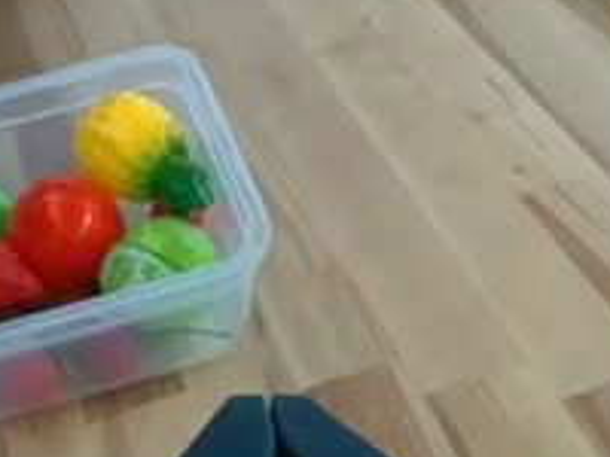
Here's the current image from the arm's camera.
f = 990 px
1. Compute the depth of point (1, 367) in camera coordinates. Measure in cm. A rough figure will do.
37 cm
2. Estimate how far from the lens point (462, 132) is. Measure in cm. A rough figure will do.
52 cm
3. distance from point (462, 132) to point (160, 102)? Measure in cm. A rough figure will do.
15 cm
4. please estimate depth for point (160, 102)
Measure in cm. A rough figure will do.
48 cm
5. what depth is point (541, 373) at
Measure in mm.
403 mm
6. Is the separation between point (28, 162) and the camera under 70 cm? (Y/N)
Y
